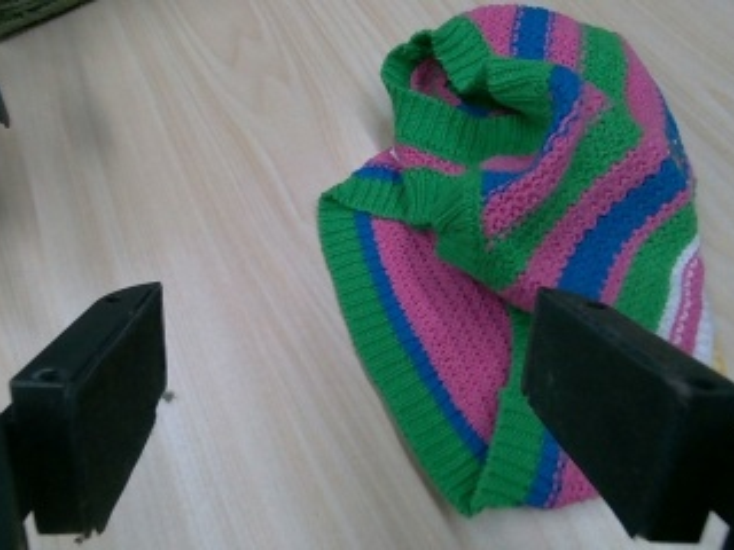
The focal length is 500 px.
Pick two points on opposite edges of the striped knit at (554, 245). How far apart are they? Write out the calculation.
True size ≈ 13.3 cm
Edges: (344, 316), (690, 200)
Size in the image = √((690 - 344)² + (316 - 200)²) = 365 px
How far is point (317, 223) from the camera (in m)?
0.231
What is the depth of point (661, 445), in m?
0.065
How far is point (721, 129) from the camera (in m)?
0.216
